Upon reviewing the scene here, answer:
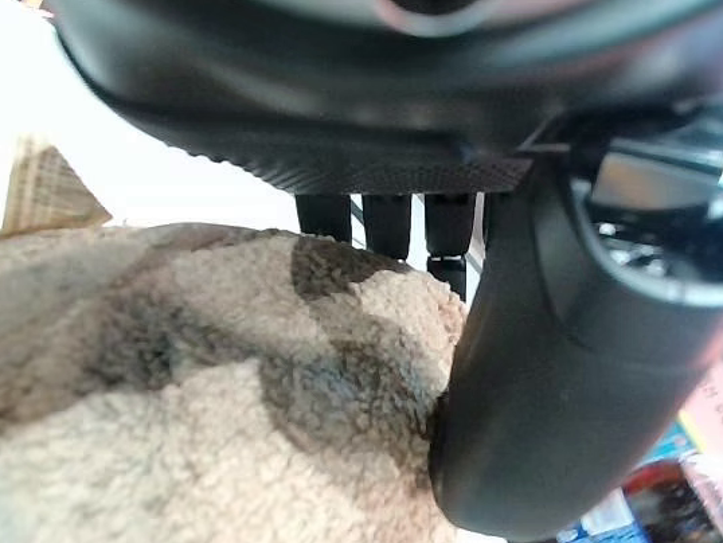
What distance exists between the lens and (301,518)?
0.250 feet

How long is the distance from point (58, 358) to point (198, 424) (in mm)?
28

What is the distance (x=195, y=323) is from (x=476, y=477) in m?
0.065

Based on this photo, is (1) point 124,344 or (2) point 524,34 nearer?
(2) point 524,34

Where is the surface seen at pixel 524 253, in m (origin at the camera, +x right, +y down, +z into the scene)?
(0.023, -0.002, 0.054)

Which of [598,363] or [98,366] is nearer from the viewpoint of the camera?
[598,363]

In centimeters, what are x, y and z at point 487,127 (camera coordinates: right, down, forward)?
(1.7, -1.9, 5.3)

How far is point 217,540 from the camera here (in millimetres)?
76

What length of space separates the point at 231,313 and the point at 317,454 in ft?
0.113

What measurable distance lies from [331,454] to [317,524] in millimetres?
13

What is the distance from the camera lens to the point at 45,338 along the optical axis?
8.1 cm

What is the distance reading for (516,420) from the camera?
0.061 m

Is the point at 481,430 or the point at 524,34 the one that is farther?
the point at 481,430

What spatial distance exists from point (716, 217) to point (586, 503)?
53 millimetres

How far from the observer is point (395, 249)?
0.146m

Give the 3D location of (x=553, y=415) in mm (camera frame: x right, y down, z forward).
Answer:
(29, 22, 57)

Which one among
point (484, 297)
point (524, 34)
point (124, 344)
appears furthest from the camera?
point (124, 344)

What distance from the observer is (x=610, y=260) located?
4.6 centimetres

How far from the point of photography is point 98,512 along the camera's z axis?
7.5cm

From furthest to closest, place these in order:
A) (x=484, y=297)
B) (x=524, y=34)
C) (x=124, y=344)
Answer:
(x=124, y=344) > (x=484, y=297) > (x=524, y=34)

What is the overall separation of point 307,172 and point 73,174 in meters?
0.071

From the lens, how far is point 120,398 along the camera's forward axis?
0.271 feet

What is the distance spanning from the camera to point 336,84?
0.051m
